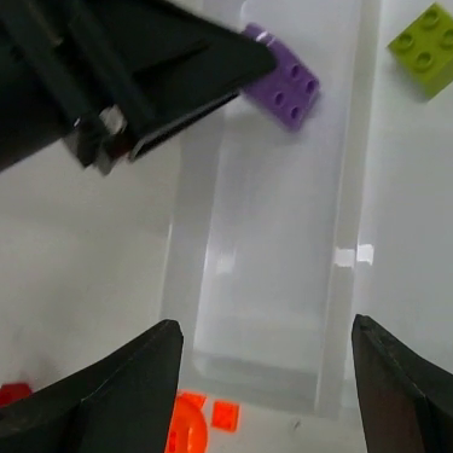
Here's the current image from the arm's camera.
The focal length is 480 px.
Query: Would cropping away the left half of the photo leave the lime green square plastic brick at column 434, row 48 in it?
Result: Yes
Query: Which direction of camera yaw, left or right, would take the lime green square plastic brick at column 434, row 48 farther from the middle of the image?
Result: Left
